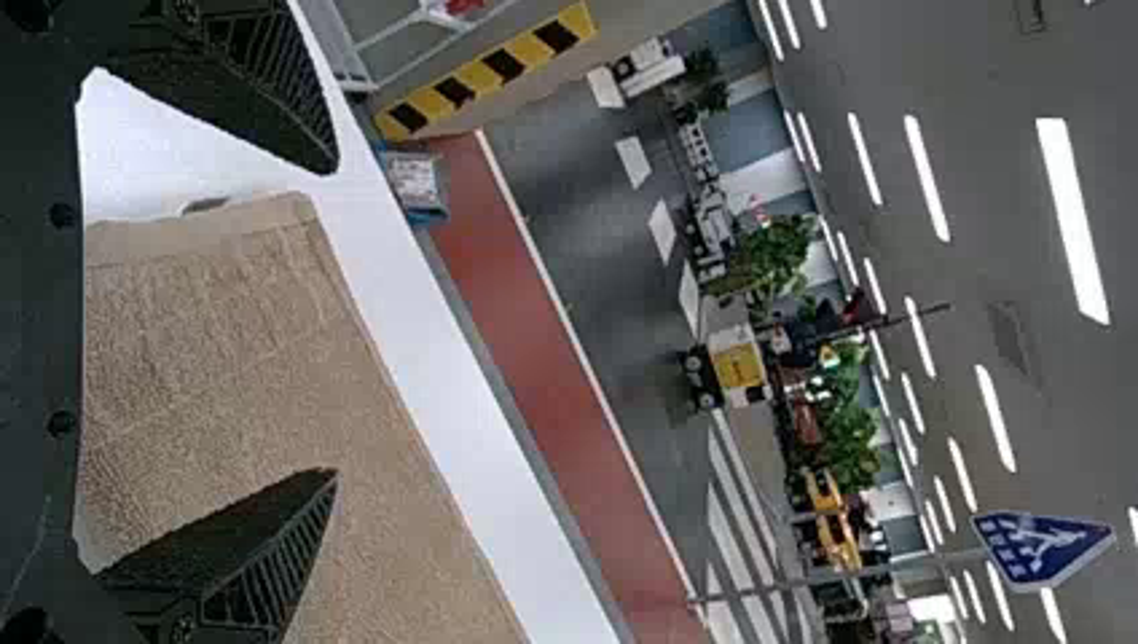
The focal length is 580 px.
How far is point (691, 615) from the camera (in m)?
3.28
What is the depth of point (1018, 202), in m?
3.94
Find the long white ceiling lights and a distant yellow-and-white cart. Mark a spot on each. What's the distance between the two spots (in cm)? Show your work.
Long white ceiling lights: pixel (1072, 213), depth ≈ 323.7 cm
Distant yellow-and-white cart: pixel (736, 366), depth ≈ 531.0 cm
Difference in the image plane ≈ 165.7 cm
Depth difference = 531.0 − 323.7 = 207.3 cm
Total distance = √(difference in the image plane² + depth difference²) = √(165.7² + 207.3²) = 265.4 cm
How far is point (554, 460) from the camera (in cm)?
237.0
